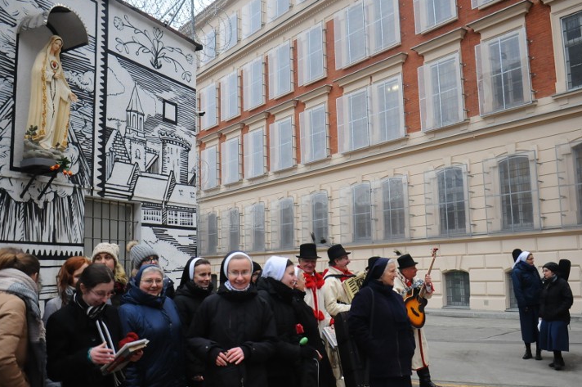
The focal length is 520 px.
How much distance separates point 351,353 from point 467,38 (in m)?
15.3

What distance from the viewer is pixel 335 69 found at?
21.7m

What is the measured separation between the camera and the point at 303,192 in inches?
903

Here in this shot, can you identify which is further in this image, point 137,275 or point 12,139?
point 12,139

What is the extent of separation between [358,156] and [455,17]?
612 centimetres

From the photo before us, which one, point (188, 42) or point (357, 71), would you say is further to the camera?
point (357, 71)

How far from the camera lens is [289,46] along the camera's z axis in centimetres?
2394

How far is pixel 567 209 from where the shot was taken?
1482cm

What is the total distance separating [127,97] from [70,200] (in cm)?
199

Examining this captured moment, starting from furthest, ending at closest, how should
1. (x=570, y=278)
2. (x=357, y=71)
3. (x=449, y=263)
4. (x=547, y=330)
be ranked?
1. (x=357, y=71)
2. (x=449, y=263)
3. (x=570, y=278)
4. (x=547, y=330)

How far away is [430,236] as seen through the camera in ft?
58.8

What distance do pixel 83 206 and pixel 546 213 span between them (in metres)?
13.0

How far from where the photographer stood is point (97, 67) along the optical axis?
7.91 m

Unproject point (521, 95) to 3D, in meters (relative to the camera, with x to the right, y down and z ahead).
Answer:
(7.00, -2.98, 15.94)

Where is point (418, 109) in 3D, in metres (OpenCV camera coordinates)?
(4.53, -3.00, 18.67)

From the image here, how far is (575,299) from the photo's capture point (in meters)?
14.6

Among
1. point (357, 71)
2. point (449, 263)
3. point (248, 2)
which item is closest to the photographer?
point (449, 263)

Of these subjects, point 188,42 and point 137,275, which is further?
point 188,42

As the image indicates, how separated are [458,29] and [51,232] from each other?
48.7 ft

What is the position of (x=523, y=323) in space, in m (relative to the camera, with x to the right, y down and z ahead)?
(4.00, 2.24, 8.96)

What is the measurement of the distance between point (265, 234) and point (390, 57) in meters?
10.0

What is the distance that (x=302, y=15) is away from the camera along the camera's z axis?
2325 centimetres

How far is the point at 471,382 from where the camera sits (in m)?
7.35
